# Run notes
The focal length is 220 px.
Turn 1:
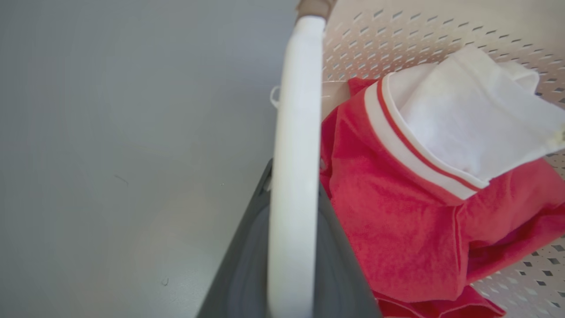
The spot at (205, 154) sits 0.172 m from the camera.
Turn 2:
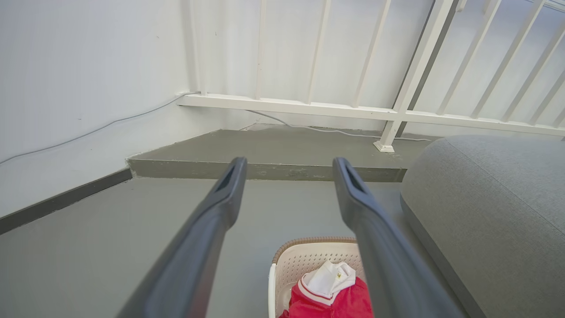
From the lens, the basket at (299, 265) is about 0.455 m away.
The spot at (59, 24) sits 0.441 m from the camera.
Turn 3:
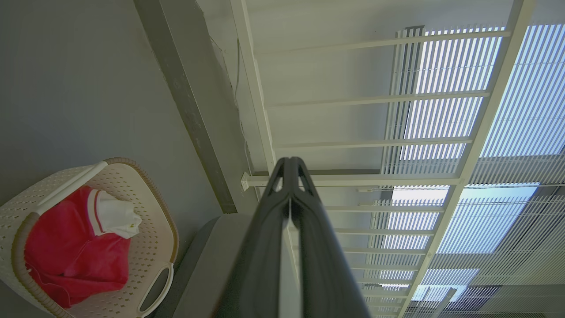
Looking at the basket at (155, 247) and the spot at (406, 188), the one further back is the spot at (406, 188).
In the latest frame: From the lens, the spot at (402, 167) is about 1.049 m away.
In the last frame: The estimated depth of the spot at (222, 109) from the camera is 0.883 m.
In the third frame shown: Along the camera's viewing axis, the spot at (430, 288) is 1.639 m out.
